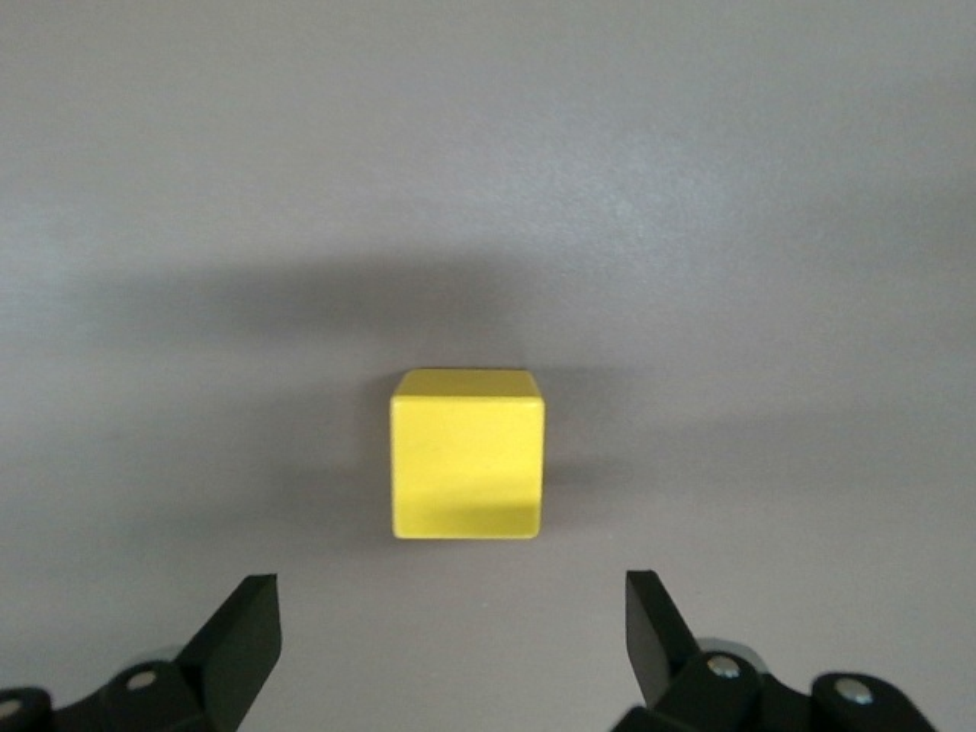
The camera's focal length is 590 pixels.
[INFO] vertical error from the gripper's centerline to the block, wrist view: 2.8 centimeters up.
[INFO] forward gap from the gripper tips along the approach axis to the block: 3.5 centimeters.
